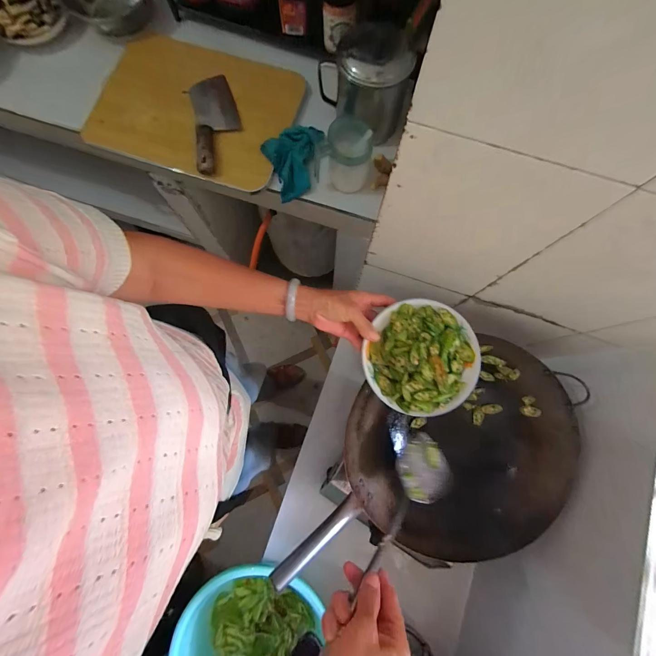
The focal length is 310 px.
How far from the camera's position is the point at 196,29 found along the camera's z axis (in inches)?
27.65

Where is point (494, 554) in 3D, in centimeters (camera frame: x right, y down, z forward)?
(27.9, 38.0, 51.7)

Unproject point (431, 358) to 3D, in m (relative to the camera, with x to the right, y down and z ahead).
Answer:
(0.144, 0.042, 0.431)

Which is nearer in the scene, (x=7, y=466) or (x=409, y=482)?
(x=7, y=466)

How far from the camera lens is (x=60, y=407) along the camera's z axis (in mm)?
186

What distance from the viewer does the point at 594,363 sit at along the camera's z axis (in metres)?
0.555

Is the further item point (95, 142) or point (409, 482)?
point (95, 142)

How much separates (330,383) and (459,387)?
1.294 feet

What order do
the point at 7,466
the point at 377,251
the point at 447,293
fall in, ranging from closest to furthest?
the point at 7,466 → the point at 377,251 → the point at 447,293

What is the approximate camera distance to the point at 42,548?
0.171m

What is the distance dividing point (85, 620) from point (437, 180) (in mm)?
437

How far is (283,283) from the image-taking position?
43.7 cm

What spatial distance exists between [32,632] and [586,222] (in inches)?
20.15

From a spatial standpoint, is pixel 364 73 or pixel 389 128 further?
pixel 389 128

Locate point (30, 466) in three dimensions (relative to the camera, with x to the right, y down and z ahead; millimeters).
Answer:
(-164, 76, 170)

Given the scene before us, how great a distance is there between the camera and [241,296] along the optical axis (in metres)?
0.419

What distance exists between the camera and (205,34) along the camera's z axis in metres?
0.702

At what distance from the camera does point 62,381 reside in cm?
19.3

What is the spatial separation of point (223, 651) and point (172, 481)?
0.704 m

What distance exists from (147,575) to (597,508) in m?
0.681

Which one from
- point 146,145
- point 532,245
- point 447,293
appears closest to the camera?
point 532,245

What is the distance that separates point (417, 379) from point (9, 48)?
1107 mm

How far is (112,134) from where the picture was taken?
624mm
